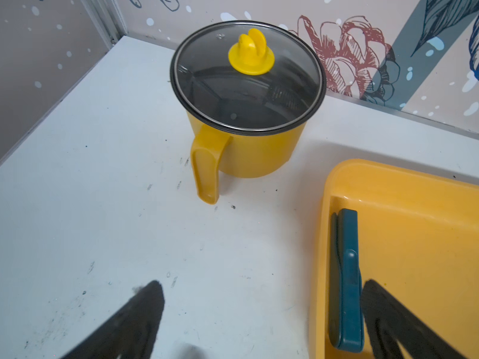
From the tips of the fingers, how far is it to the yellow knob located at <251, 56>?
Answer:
~19.3 centimetres
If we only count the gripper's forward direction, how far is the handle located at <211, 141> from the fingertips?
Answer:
~12.0 centimetres
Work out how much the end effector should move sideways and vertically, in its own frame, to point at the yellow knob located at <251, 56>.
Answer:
1.0 centimetres left / 9.6 centimetres up
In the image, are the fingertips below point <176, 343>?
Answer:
no
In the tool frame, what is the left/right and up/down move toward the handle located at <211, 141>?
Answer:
4.6 centimetres left / 2.9 centimetres up
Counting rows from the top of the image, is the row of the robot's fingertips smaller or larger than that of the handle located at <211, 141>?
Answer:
larger
